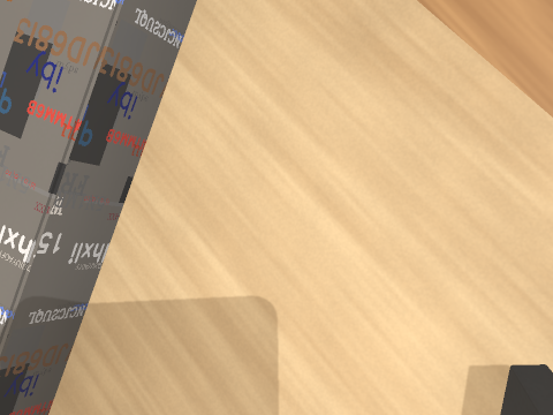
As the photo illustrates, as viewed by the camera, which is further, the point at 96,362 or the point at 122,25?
the point at 96,362

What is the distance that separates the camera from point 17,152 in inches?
5.62

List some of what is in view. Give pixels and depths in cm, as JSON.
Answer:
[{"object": "book", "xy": [6, 181], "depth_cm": 14.3}]

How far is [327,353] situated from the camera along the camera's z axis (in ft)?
0.465

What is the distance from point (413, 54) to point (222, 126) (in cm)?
4.9

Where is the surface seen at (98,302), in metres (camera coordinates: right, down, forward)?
(-0.049, 0.026, 0.165)

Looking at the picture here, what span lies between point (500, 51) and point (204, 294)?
0.089 meters

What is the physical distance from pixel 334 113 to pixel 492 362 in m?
0.065

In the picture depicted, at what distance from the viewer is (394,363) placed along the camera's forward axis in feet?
0.447

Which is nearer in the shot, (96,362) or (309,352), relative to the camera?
(309,352)

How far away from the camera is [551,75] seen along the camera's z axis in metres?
0.129

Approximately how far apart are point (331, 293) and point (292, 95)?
1.91 inches

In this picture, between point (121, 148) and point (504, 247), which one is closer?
point (504, 247)

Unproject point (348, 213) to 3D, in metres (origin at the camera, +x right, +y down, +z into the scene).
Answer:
(0.017, 0.001, 0.142)

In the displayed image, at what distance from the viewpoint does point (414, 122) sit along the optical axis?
0.138 m

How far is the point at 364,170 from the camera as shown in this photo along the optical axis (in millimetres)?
142

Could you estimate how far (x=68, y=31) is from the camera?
0.458 ft

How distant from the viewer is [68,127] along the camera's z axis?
138 millimetres
